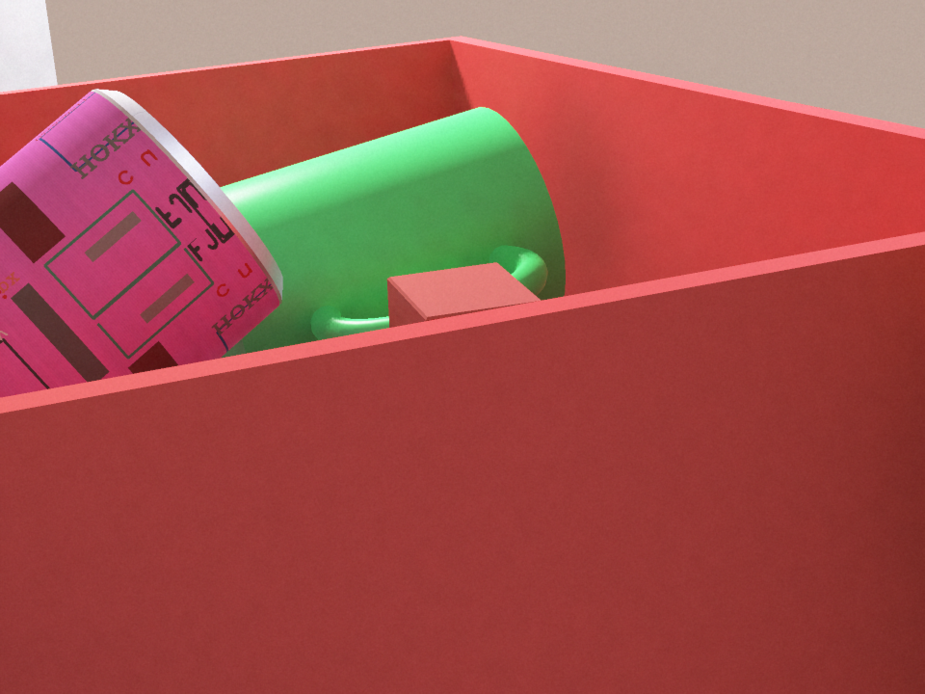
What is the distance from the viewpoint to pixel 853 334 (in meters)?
0.294

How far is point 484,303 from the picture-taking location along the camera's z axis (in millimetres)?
432

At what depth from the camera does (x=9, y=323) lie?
39.9 centimetres

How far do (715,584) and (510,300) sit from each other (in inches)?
5.94

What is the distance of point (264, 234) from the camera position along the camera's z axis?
505 mm

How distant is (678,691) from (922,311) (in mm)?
80

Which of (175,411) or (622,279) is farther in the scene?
(622,279)

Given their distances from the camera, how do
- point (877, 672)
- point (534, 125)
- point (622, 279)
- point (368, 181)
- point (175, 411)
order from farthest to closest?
point (534, 125)
point (622, 279)
point (368, 181)
point (877, 672)
point (175, 411)

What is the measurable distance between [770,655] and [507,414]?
73 mm

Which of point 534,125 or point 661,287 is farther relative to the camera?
point 534,125

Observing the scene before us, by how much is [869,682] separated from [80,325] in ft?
0.661

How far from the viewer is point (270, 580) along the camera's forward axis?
26.5 cm

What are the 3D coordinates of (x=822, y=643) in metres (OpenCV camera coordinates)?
(0.066, 0.054, 0.308)

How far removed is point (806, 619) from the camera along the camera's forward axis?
30.5 cm

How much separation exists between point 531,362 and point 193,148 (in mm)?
394

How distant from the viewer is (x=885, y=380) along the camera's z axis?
299 mm

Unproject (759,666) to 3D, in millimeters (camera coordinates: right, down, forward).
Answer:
(54, 58, 304)

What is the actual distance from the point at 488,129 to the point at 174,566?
303mm

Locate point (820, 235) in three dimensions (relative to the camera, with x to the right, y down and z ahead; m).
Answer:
(0.093, -0.029, 0.439)

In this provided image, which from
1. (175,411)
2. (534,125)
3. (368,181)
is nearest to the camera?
(175,411)

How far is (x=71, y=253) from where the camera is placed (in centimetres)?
40.3

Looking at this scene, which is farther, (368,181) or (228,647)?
(368,181)

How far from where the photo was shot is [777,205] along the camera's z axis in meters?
0.456
